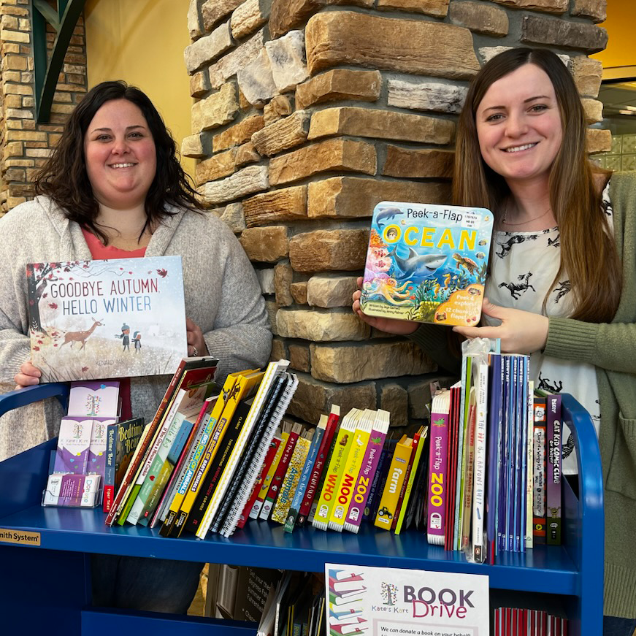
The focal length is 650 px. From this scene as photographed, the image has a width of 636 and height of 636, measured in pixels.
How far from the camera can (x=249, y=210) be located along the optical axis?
196 cm

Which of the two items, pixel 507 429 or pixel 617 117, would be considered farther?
pixel 617 117

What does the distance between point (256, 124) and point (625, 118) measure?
2.96 meters

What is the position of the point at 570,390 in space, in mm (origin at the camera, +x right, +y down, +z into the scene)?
(530, 152, 1370)

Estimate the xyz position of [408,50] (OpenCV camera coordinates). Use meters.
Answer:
(0.22, -0.64, 1.58)

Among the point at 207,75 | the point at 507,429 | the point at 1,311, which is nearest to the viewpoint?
the point at 507,429

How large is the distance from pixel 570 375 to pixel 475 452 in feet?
1.33

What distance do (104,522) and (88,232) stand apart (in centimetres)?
75

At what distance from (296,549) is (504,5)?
1.43 m

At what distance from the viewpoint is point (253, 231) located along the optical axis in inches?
76.3

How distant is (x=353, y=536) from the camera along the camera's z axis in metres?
1.23

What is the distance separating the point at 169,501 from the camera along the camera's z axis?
50.5 inches

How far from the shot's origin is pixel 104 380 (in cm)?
156

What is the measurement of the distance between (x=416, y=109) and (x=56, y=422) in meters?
1.17

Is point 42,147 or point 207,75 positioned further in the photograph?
point 42,147

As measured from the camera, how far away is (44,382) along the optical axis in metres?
1.52

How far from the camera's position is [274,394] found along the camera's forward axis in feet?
4.11

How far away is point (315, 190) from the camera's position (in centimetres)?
160

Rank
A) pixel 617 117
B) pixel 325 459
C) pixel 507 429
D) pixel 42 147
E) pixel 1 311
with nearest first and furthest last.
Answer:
pixel 507 429
pixel 325 459
pixel 1 311
pixel 617 117
pixel 42 147

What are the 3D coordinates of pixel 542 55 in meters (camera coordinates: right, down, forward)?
(0.48, -0.56, 1.39)

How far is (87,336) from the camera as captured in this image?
1467 millimetres

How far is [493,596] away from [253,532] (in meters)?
0.47

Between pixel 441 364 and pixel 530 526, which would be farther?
pixel 441 364
